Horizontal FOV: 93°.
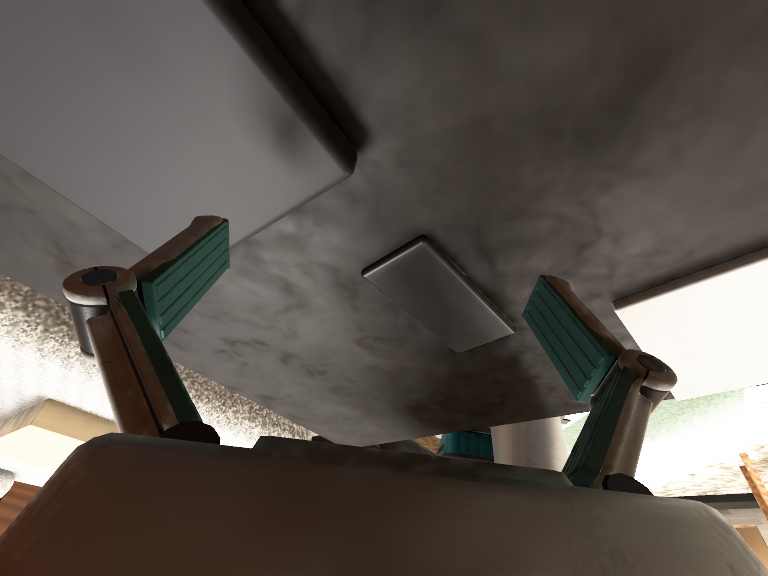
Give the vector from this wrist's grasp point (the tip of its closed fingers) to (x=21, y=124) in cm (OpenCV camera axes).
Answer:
(-18.1, -7.3, 0.8)

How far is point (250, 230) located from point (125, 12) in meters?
0.11

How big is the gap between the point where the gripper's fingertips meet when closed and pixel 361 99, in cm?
8.6

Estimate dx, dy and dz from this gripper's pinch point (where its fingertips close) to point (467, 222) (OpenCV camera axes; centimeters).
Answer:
(5.2, -3.3, 5.7)

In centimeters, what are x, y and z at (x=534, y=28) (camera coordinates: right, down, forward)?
(6.3, -10.9, 15.2)

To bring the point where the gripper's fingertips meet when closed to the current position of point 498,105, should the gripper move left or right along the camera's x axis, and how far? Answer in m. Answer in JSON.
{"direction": "right", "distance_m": 0.055}

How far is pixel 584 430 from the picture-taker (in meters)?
0.11

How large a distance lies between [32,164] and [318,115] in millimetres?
162

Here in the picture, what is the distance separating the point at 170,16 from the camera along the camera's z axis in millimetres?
141

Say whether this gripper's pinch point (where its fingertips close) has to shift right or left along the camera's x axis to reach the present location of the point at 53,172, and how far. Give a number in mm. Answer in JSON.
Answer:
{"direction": "left", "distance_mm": 183}

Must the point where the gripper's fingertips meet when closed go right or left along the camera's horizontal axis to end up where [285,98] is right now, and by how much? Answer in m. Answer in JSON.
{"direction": "left", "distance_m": 0.045}

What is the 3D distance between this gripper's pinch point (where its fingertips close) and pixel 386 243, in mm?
79

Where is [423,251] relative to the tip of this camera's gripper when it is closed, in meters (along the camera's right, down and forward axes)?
(0.025, -0.016, 0.068)

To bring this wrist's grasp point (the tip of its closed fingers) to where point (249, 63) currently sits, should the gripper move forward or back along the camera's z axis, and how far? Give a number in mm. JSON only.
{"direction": "back", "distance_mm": 22}

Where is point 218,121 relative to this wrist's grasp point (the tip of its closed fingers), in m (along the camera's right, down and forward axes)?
(-0.079, -0.070, -0.002)

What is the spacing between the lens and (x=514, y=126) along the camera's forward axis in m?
0.18

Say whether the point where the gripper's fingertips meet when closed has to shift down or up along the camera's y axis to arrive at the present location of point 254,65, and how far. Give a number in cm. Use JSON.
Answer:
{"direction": "up", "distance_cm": 8.4}

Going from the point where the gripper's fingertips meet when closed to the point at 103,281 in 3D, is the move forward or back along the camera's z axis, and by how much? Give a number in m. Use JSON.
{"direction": "back", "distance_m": 0.071}

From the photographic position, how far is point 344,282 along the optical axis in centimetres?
28.1

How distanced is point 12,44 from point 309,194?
5.30 inches
